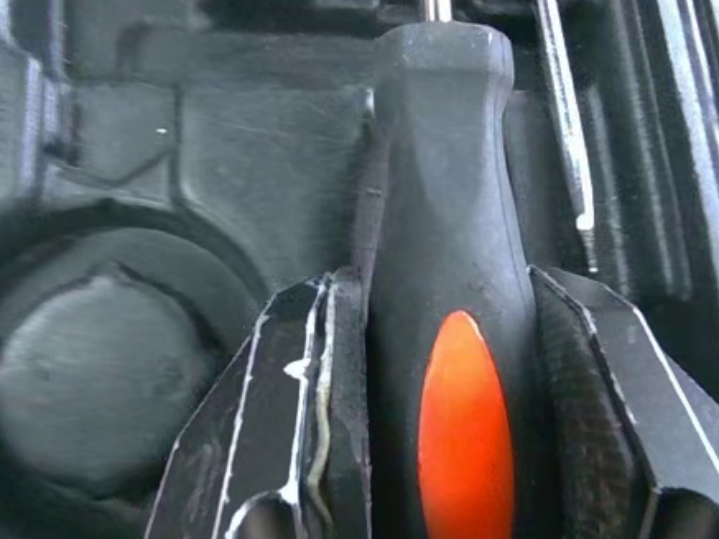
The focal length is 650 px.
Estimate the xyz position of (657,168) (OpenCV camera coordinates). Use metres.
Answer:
(0.053, -0.018, 0.113)

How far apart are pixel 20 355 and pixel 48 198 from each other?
0.081 feet

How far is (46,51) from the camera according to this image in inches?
4.32

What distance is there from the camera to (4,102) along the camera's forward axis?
10.1 centimetres

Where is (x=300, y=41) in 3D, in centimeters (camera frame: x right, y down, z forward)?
(-1.1, -4.4, 12.2)

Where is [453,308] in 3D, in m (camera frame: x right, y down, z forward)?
(0.011, 0.004, 0.076)

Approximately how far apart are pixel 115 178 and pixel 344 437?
6.4 cm

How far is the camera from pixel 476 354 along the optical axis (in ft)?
0.245

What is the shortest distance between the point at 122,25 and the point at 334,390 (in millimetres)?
87

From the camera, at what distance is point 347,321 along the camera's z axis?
0.080 metres

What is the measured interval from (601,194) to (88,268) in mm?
90

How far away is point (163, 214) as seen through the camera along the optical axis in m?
0.104

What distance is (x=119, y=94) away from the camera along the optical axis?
0.109 meters

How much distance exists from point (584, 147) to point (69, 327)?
0.093 meters

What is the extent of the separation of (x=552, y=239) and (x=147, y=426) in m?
0.075

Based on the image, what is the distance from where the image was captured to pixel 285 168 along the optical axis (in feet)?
0.350

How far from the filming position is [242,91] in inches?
4.37

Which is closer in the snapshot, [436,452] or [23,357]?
[436,452]

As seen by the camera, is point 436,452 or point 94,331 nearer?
point 436,452

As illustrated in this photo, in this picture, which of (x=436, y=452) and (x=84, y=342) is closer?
(x=436, y=452)

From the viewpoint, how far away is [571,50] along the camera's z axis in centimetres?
12.5
